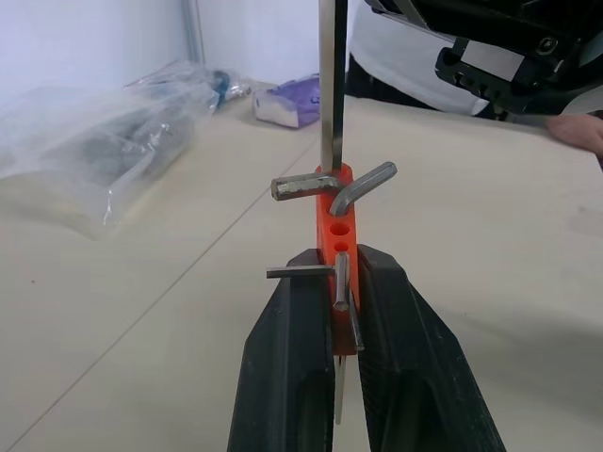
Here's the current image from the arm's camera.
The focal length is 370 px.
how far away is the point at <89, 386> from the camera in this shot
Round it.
25 cm.
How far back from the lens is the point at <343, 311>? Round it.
7 cm.
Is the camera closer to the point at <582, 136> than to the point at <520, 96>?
No.
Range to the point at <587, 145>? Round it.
55 cm.
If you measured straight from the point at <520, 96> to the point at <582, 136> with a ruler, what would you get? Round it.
57 cm.
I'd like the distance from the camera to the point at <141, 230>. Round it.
39 cm.
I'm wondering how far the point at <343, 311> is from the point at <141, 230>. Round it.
36 cm.
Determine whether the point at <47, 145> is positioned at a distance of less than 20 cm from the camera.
No.
